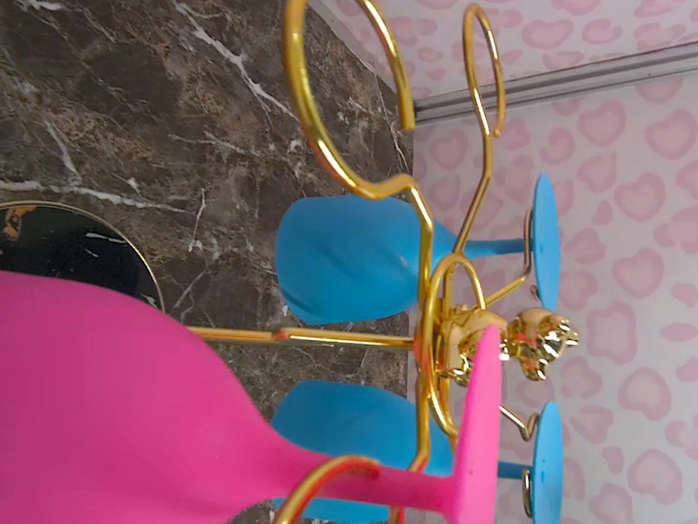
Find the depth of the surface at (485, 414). 10.8 cm or so.
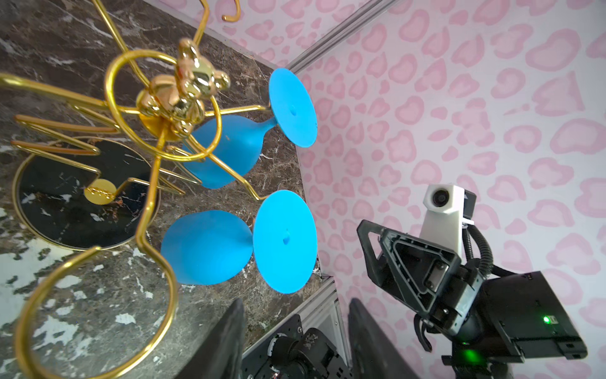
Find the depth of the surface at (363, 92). 66.4 cm or so.
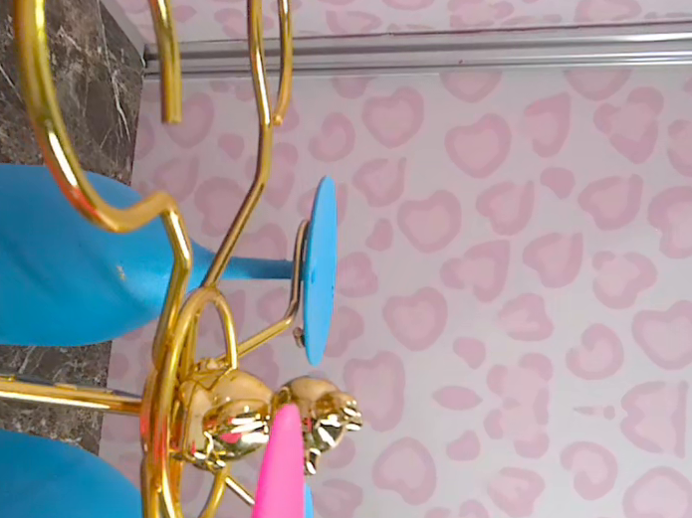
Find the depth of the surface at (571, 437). 77.4 cm or so.
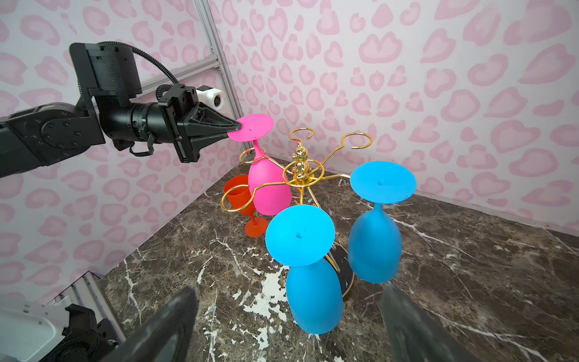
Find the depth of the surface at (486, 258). 45.4 cm or so.
